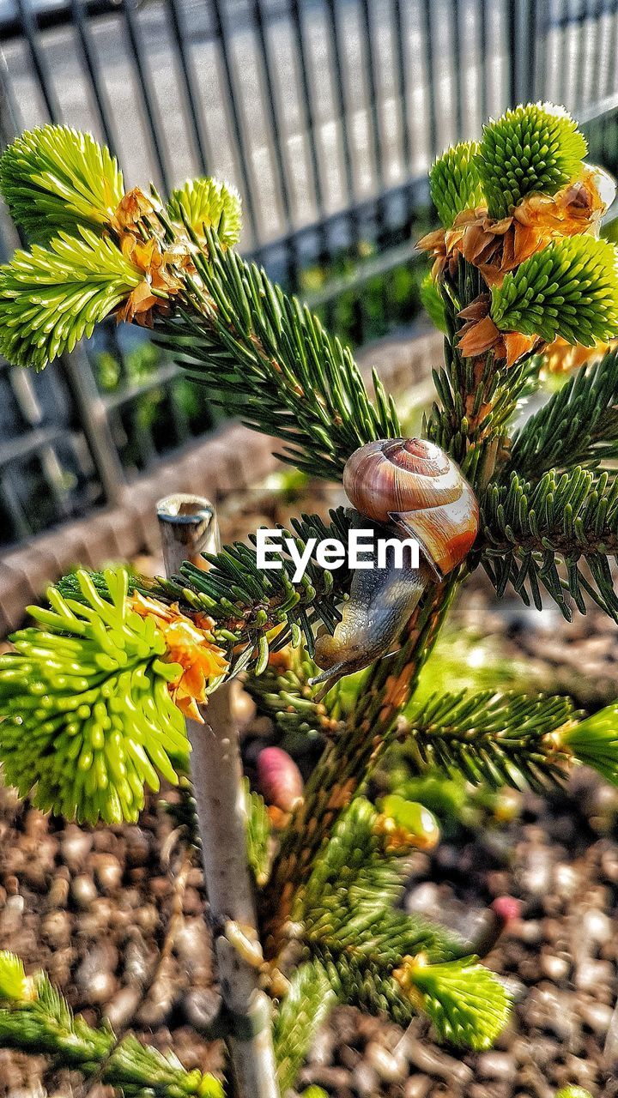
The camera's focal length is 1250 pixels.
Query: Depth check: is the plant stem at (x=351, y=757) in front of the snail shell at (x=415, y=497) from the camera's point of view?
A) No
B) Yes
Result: A
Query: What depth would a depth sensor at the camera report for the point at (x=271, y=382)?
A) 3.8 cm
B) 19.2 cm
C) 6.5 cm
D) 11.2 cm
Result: B
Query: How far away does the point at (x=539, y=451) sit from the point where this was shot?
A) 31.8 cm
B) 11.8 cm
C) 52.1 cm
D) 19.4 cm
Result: D
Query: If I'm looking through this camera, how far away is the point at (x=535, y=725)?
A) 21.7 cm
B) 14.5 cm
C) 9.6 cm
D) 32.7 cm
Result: A
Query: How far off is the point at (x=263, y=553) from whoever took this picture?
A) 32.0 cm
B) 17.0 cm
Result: B
